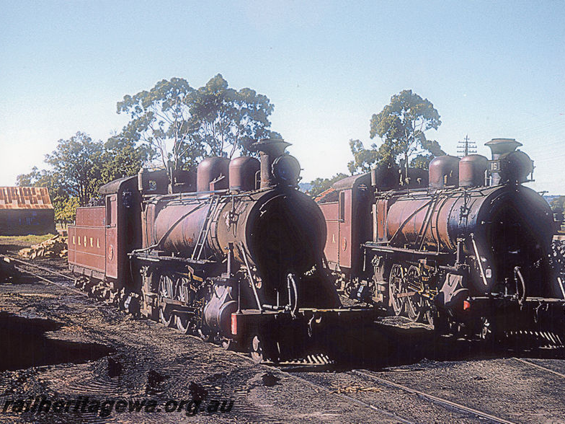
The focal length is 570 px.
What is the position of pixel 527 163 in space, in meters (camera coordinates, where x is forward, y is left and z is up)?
(10.84, -4.69, 0.93)

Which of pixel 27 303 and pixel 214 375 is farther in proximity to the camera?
pixel 27 303

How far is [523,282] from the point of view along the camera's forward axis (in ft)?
32.8

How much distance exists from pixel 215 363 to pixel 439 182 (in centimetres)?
701

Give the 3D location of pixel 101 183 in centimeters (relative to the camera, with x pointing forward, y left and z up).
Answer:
(3525, 1125, 177)

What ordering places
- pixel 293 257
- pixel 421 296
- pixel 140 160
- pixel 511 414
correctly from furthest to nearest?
pixel 140 160, pixel 421 296, pixel 293 257, pixel 511 414

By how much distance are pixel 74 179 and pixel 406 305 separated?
38271mm

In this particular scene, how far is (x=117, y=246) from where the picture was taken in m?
13.3

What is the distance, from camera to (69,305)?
14.7 metres

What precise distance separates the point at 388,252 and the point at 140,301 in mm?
5954

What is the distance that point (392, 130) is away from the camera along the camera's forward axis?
32671 millimetres

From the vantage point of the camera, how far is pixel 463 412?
658cm

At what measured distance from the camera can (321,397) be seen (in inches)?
280

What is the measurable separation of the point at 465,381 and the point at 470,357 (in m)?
1.64

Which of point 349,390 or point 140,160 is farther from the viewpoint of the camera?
point 140,160

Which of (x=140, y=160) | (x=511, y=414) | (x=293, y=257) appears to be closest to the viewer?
(x=511, y=414)

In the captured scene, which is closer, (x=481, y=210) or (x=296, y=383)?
(x=296, y=383)

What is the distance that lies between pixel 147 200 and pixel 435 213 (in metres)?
6.63

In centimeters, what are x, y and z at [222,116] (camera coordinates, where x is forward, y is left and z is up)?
(3435, 364, 578)

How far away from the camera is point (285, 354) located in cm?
916

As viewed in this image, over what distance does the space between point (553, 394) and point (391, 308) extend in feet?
21.2

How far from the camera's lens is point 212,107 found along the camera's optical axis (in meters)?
34.0

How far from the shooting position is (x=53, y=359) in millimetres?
9001
